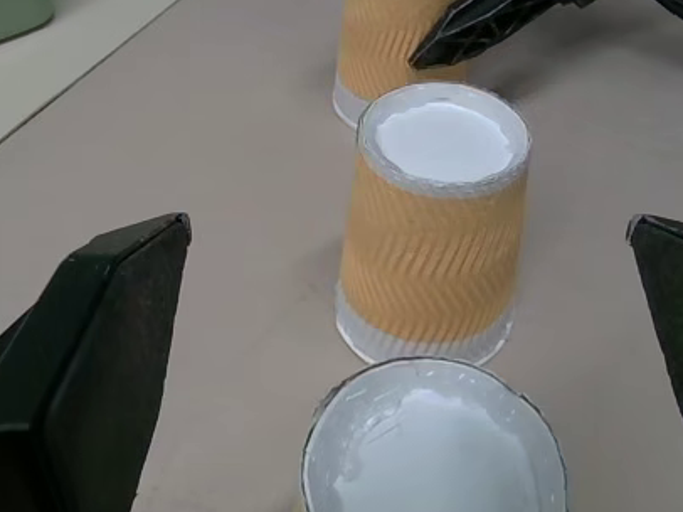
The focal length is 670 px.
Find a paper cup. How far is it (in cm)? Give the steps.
Pixel: (431, 470)
Opposite edges: (300, 477), (566, 477)
Apparent size = 566 - 300 = 266 px
True size ~ 5.4 cm
Depth = focal length * true size / apparent size = 670 * 5.4 / 266 = 13.6 cm
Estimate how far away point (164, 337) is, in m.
0.093
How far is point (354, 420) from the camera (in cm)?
14.4
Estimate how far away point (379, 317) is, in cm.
23.0
